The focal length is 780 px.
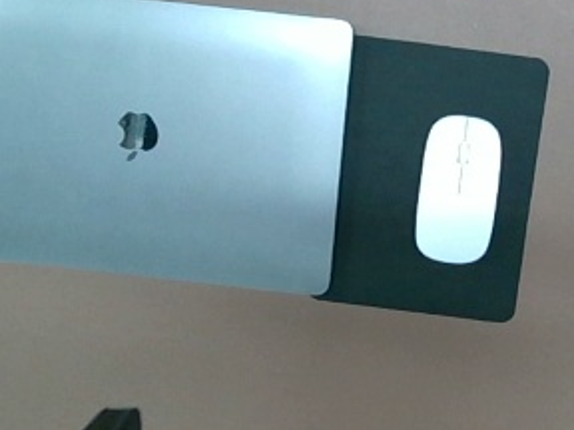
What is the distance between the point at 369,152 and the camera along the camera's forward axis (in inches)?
23.09

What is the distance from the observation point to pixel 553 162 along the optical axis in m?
0.564

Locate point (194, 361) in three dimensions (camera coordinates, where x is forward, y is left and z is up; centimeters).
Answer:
(64.6, 7.0, -11.4)

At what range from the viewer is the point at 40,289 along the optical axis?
0.656 m

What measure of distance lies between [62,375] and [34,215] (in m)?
0.132

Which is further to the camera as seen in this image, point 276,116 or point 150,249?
point 150,249

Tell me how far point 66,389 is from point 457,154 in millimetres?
364

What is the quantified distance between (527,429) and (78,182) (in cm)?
39.9

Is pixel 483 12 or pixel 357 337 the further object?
pixel 357 337

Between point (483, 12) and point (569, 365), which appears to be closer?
point (483, 12)

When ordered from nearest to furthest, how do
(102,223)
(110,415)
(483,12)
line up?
(110,415), (483,12), (102,223)

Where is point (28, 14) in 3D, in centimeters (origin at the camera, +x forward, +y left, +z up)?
(60.2, 19.0, 15.1)

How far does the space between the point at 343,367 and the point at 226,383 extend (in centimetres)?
9.5

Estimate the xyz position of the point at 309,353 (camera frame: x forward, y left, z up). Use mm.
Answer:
(628, -20, -108)

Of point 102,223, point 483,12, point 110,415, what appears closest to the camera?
point 110,415

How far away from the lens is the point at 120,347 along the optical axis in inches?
25.75

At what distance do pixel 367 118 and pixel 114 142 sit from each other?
19.2 centimetres

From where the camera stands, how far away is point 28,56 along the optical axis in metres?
0.609

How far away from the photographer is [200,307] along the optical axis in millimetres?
636

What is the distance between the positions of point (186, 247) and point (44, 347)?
14.6 cm

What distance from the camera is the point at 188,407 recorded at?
0.654 meters

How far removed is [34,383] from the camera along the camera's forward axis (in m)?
0.673

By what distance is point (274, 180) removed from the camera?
0.594 meters
